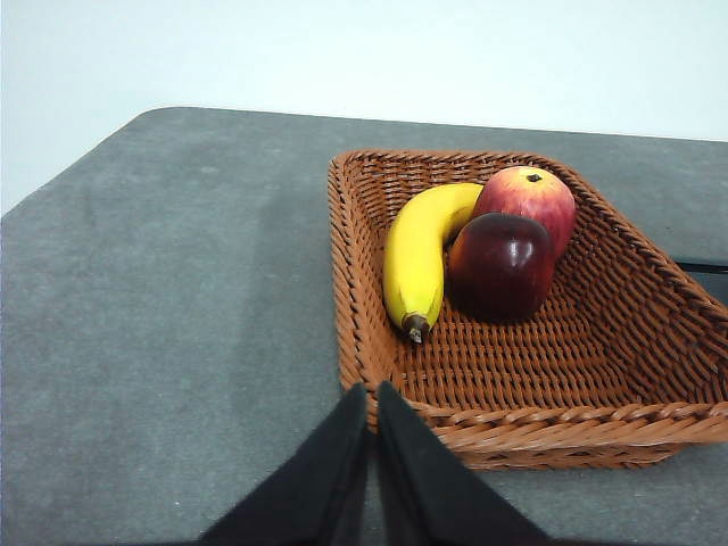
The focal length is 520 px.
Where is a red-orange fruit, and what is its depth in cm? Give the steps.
Pixel: (528, 198)
Edge pixels: (488, 181), (574, 228)
Size in the image = sqrt((574 - 488)^2 + (228 - 181)^2) = 98 px
Physical size ≈ 6.6 cm
Depth = focal length * physical size / size in the image = 520 * 6.6 / 98 = 35.0 cm
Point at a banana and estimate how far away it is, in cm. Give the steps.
Pixel: (418, 255)
Edge pixels: (386, 242), (444, 262)
Size in the image = sqrt((444 - 386)^2 + (262 - 242)^2) = 61 px
Physical size ≈ 3.9 cm
Depth = focal length * physical size / size in the image = 520 * 3.9 / 61 = 33.2 cm
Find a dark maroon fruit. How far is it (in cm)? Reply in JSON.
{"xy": [501, 264], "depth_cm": 29.8}
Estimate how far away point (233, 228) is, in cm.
43.0
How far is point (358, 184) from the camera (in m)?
0.410
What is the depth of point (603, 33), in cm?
65.2
